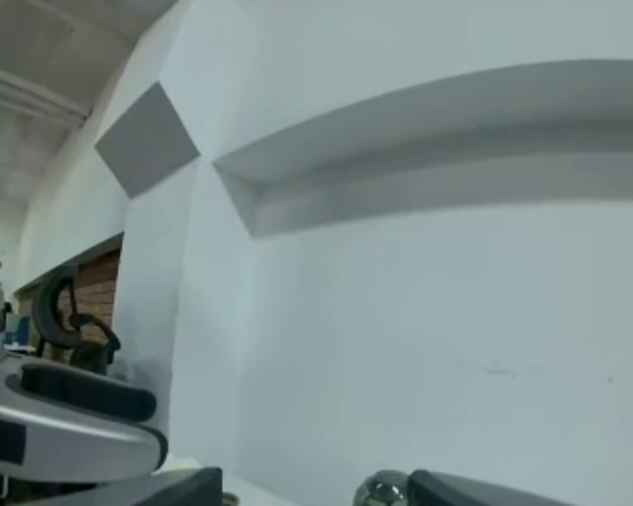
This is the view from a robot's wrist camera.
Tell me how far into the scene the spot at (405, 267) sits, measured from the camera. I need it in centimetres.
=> Looking through the camera, the spot at (405, 267) is about 55.4 centimetres away.
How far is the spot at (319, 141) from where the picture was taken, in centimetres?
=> The spot at (319, 141) appears at a camera distance of 63.0 centimetres.
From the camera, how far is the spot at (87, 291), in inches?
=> The spot at (87, 291) appears at a camera distance of 61.9 inches.
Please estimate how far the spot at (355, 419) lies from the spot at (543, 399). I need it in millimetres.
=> The spot at (355, 419) and the spot at (543, 399) are 335 millimetres apart.
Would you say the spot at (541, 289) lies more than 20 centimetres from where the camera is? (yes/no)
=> Yes.
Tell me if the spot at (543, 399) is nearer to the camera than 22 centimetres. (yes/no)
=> No.
